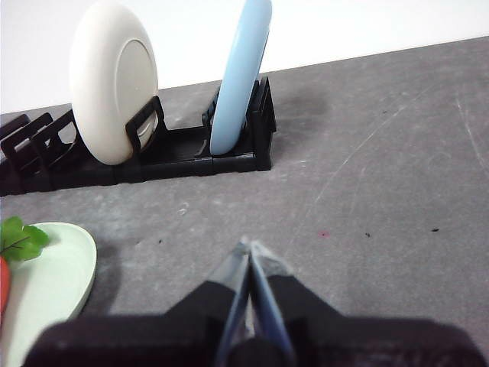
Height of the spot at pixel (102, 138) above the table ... 0.08 meters
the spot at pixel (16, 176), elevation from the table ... 0.03 meters
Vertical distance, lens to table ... 0.22 meters
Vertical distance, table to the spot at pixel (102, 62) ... 0.15 meters
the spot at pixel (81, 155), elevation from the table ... 0.02 meters
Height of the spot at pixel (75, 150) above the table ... 0.03 meters
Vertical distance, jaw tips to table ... 0.12 meters
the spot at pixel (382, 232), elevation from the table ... 0.00 meters
